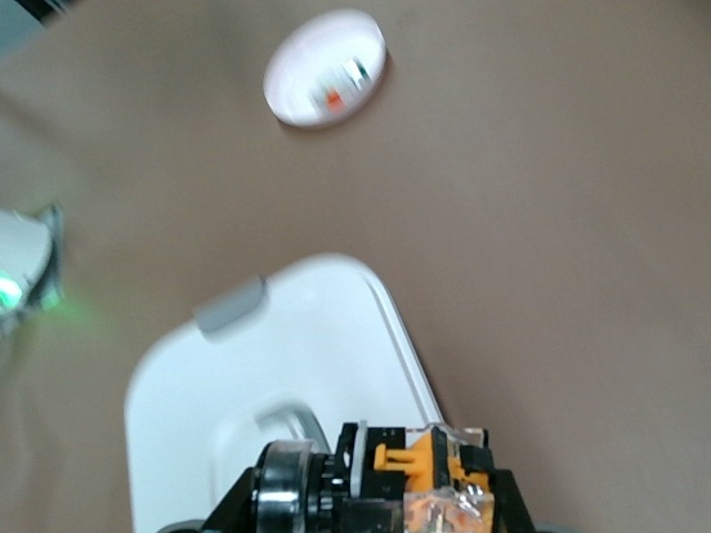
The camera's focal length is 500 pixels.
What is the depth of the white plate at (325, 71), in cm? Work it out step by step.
True size ≈ 18.2 cm
Edge pixels: (271, 106), (380, 33)
Size in the image = √((380 - 271)² + (106 - 33)²) = 131 px
Depth = focal length × true size / size in the image = 500 × 18.2 / 131 = 69.5 cm
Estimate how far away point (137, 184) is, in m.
0.778
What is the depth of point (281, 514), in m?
0.130
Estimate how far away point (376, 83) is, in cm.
66.7
